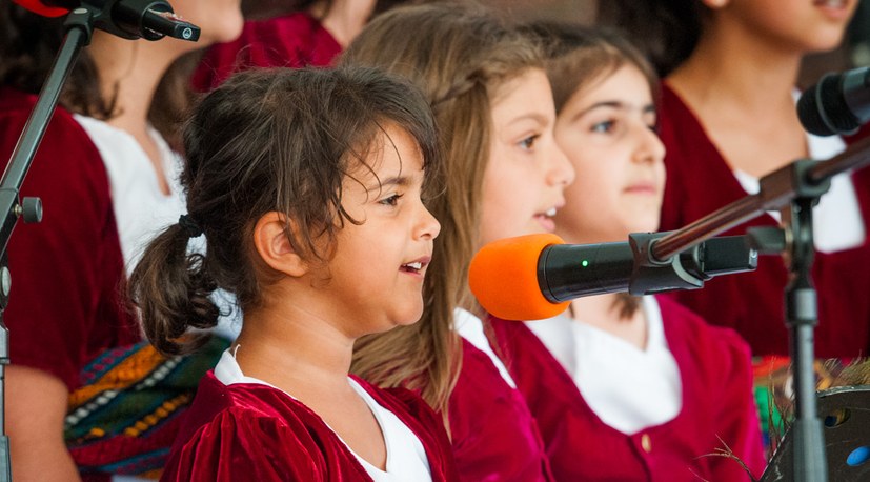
Input: How wide does the hand have to open to take the orange foam windscreen at column 512, row 278?
(A) 0.04 metres (B) 0.02 metres (C) 0.07 metres
Output: (C)
Input: Before I go further, how long is the microphone with orange windscreen at column 592, row 270?
(A) 0.99 metres (B) 0.49 metres (C) 2.01 metres (D) 0.24 metres
Output: (D)
Input: depth of the orange foam windscreen at column 512, row 278
(A) 2.40 metres (B) 1.06 metres (C) 1.60 metres
Output: (C)
